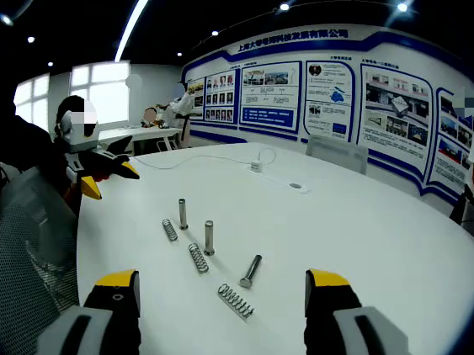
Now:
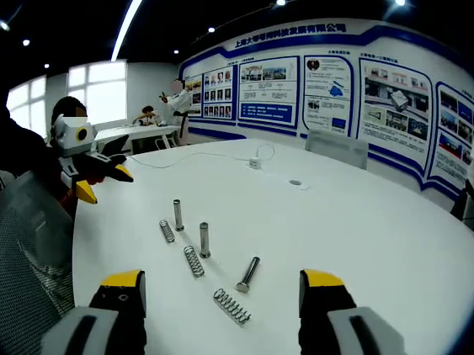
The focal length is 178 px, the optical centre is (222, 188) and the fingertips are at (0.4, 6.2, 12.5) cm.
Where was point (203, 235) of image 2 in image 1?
[208, 233]
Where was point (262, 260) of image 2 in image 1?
[264, 258]
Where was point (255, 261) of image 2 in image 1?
[257, 258]
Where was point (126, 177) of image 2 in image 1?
[133, 175]
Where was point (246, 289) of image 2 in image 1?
[249, 285]
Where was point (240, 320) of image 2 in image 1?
[243, 314]
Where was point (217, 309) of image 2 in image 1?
[221, 303]
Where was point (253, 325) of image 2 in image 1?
[256, 320]
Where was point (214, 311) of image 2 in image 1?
[218, 306]
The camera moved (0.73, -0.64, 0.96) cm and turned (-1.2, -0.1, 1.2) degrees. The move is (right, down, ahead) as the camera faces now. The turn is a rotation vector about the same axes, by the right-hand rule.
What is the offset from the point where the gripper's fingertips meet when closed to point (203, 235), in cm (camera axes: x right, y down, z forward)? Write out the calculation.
Same point in image 1: (208, 233)
Lens distortion: small
Corrected for the turn = (208, 233) rotated by (1.2, 0.1, -1.2) degrees = (209, 229)
Shift in x = 209 − 203 = 6 px, too small to triangulate
Depth ≈ 23.5 cm
Right of the camera = (x − centre x) × depth ÷ focal length = (203 − 222) × 23.5 ÷ 178 = -2.5 cm
Down from the camera = (y − centre y) × depth ÷ focal length = (235 − 188) × 23.5 ÷ 178 = 6.2 cm
Offset = (right, down, depth) − fingertips = (-2.5, 6.2, 23.5) − (0.4, 6.2, 12.5) = (-2.9, 0.0, 11.0) cm
Is that point where the fingertips would close? no
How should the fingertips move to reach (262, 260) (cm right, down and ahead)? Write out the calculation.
Same point in image 1: (264, 258)
Lens distortion: small
Corrected for the turn = (264, 258) rotated by (1.2, 0.1, -1.2) degrees = (265, 253)
Shift in y = 253 − 260 = -7 px, too small to triangulate
Depth ≈ 24.9 cm
Right of the camera ≈ 6.0 cm
Down from the camera ≈ 10.9 cm
Offset = (right, down, depth) − fingertips = (6.0, 10.9, 24.9) − (0.4, 6.2, 12.5) = (5.6, 4.7, 12.4) cm
Is that point where the fingertips would close? no
